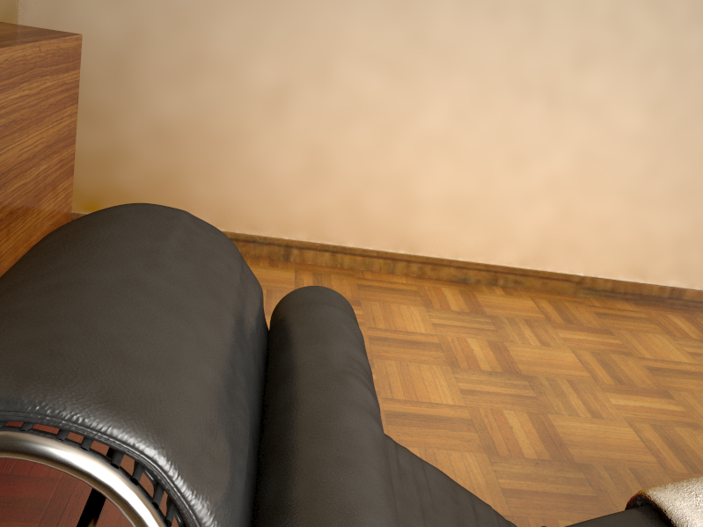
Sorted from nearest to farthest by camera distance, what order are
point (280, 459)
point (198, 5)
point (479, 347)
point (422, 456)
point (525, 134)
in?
point (280, 459), point (422, 456), point (479, 347), point (198, 5), point (525, 134)

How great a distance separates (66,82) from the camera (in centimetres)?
219

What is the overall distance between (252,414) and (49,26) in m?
2.65

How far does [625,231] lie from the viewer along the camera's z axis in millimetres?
3467

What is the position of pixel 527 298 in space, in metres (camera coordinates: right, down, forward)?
(0.77, 0.15, 3.40)

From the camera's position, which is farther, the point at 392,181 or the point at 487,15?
the point at 392,181

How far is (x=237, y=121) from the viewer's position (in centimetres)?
318

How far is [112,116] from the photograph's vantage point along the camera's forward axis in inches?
124

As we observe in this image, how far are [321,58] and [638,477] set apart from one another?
1.95 m

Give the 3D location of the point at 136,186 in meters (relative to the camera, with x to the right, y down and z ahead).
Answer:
(-0.89, -0.32, 3.24)

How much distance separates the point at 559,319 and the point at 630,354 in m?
0.34

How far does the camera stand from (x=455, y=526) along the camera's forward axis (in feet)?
3.68

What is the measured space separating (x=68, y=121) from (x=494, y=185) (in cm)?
181

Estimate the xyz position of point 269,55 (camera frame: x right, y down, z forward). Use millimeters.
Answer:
(-331, -840, 3106)

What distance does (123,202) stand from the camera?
10.7 feet

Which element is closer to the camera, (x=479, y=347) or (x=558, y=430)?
(x=558, y=430)

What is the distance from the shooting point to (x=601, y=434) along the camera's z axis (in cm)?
234

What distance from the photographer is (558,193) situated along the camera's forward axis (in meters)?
3.38

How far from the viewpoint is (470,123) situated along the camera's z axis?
3254 mm

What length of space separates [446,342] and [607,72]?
138 centimetres

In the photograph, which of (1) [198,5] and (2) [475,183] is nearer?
(1) [198,5]

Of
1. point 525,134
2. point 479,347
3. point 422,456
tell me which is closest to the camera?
point 422,456

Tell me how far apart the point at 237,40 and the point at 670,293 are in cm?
225
